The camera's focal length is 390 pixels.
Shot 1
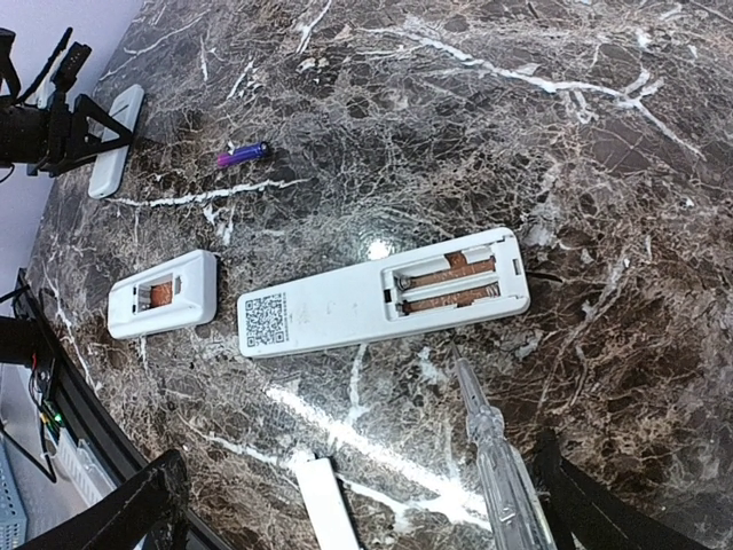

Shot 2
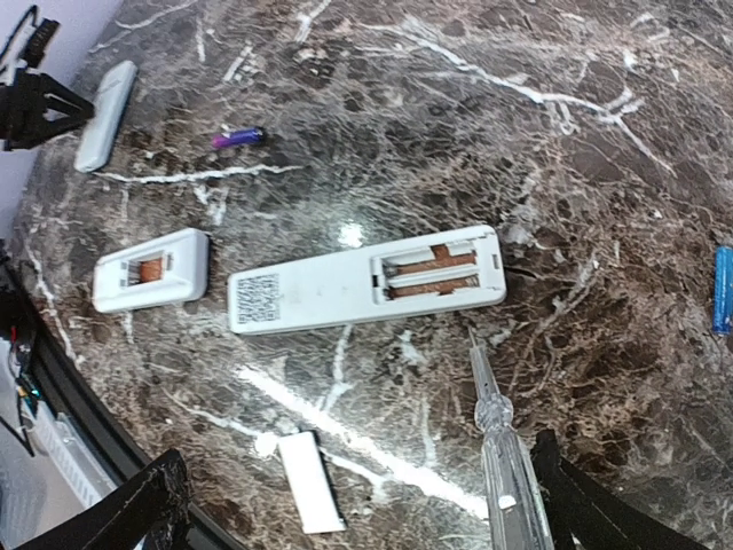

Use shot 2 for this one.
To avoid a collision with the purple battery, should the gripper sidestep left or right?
right

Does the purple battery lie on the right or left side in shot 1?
left

